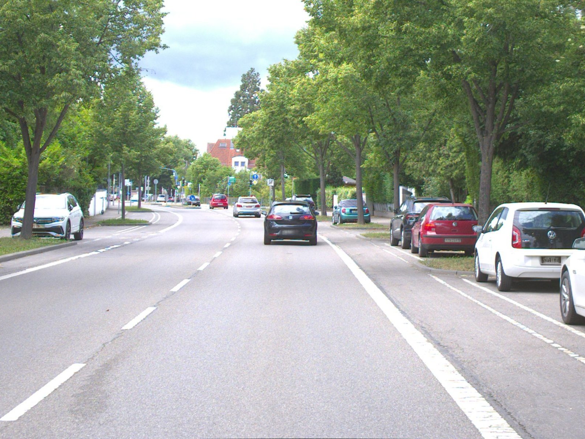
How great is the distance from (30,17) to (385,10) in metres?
13.0

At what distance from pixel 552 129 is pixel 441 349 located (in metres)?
15.4

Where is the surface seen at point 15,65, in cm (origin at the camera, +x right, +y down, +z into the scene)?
(-783, -431, 3539)

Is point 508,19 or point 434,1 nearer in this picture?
point 508,19

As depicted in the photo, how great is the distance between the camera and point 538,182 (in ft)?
123

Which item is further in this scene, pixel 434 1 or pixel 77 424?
pixel 434 1

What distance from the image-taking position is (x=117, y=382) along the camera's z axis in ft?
33.7

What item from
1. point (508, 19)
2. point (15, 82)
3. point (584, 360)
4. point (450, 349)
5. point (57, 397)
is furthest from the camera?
point (15, 82)

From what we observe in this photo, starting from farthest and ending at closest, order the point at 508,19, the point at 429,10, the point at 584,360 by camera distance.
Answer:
the point at 429,10 > the point at 508,19 > the point at 584,360

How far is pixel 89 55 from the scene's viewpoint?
35730 mm

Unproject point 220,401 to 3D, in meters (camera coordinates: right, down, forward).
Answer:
(-0.55, 1.37, 9.53)

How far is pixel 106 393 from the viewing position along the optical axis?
383 inches

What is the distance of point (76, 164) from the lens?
56.5 m

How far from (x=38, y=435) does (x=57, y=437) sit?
0.39 feet

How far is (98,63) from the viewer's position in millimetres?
35692

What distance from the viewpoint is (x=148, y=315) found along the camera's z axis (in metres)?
16.2

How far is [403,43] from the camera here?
2635cm

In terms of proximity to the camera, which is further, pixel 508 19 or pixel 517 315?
pixel 508 19

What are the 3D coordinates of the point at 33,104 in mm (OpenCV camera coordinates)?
(-7962, -3523, 38601)

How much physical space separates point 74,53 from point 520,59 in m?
14.3

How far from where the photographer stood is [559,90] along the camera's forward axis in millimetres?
24520

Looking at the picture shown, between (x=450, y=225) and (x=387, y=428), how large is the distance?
24.1 metres

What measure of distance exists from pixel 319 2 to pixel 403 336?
1477 centimetres
